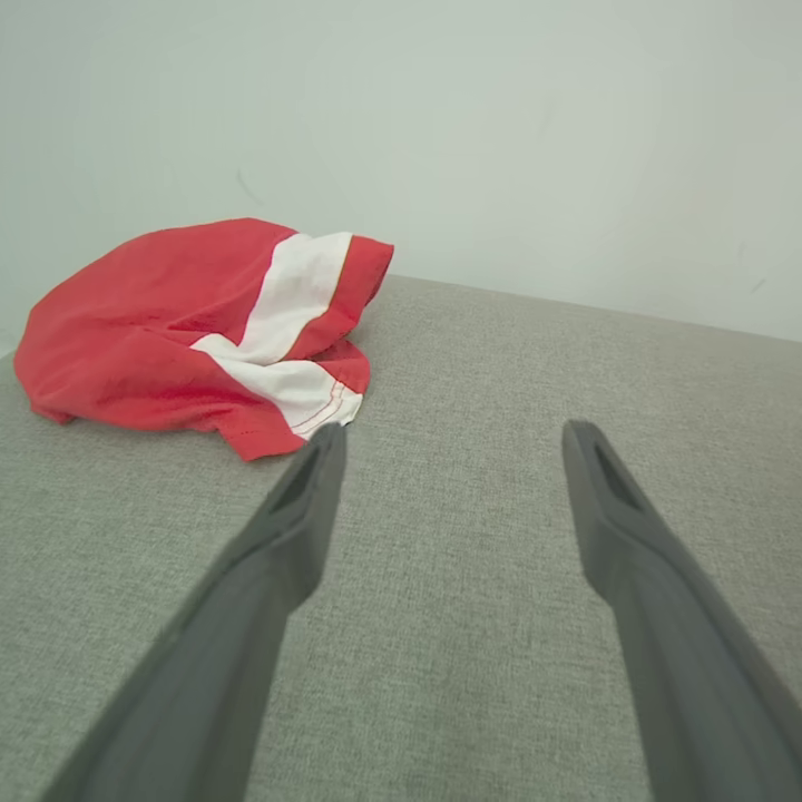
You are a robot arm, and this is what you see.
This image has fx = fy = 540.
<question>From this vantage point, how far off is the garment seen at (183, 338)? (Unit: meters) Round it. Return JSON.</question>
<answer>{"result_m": 0.26}</answer>
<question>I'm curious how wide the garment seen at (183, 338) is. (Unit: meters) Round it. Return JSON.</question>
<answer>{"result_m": 0.19}</answer>
